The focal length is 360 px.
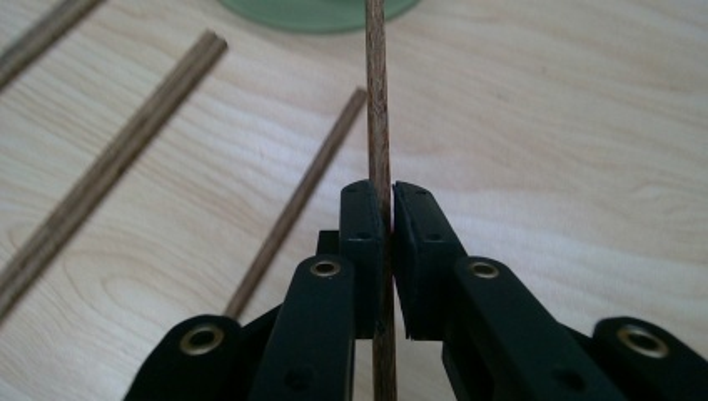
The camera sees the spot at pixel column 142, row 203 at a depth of 7 inches.
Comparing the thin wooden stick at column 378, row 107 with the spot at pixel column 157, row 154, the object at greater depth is the spot at pixel column 157, row 154.
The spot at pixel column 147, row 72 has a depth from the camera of 8 inches.
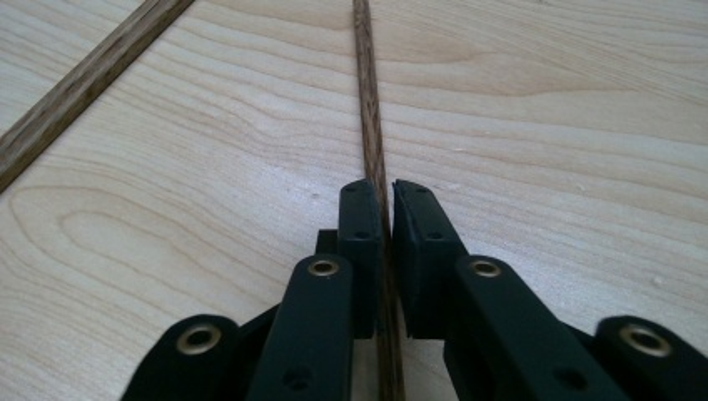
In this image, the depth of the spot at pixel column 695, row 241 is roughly 4 inches.
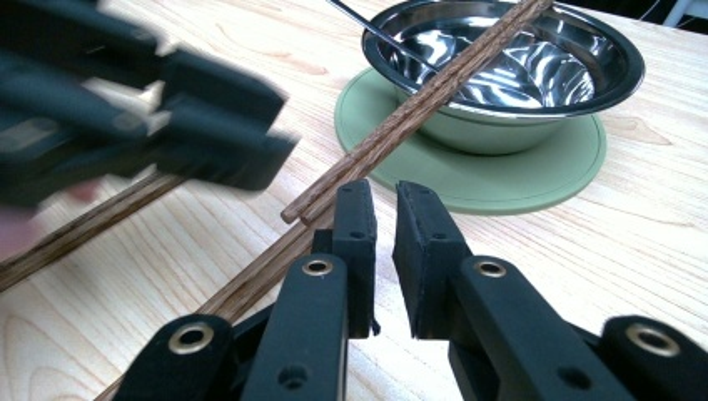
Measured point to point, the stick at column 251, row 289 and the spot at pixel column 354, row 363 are 2 inches apart.
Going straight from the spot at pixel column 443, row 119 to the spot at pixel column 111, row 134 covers 5 inches.
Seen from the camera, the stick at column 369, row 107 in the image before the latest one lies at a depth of 5 inches.
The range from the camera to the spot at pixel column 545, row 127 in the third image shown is 7 inches.
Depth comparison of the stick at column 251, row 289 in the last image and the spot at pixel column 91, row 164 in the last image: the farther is the stick at column 251, row 289 in the last image.
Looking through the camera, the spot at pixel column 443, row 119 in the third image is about 7 inches away.
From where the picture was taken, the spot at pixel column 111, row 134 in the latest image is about 3 inches away.
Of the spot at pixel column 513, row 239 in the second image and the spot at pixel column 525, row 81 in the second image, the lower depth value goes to the spot at pixel column 513, row 239 in the second image.
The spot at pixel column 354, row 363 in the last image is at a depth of 5 inches.
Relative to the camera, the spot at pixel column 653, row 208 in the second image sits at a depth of 5 inches.
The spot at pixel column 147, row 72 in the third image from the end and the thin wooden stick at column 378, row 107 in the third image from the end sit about 6 inches from each other.
